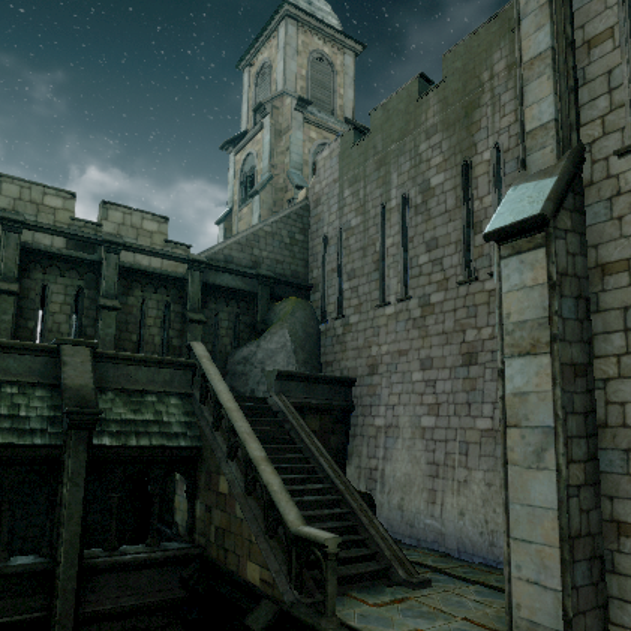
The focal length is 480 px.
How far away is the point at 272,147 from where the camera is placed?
26.0 m

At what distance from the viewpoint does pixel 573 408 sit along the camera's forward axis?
22.8 ft

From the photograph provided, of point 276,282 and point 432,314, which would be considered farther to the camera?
point 276,282

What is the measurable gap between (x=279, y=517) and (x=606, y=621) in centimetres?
504

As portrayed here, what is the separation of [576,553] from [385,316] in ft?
33.1

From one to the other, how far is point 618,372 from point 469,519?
5983 mm

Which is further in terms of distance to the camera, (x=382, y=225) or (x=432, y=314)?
(x=382, y=225)

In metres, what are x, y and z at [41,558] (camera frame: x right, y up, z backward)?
(-5.76, -5.09, -9.07)

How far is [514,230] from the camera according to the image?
750 cm

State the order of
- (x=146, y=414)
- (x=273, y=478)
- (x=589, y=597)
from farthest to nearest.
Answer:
1. (x=146, y=414)
2. (x=273, y=478)
3. (x=589, y=597)

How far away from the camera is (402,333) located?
49.8 ft

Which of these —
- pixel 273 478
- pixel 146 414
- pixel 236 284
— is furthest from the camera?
pixel 236 284

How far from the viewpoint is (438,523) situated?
39.9 feet

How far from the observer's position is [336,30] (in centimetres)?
2988

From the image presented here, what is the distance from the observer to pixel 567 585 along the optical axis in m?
6.14

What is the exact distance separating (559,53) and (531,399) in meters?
5.55

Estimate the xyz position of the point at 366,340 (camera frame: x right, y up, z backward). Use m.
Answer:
(1.66, -0.93, -16.43)

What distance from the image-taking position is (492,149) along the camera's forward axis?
45.7 ft

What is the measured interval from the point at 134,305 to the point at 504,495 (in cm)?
1254

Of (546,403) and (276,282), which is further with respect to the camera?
(276,282)

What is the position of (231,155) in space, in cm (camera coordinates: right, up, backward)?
(-522, 958, -2989)

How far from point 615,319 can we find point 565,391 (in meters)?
1.38

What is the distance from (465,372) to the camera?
12.9 metres
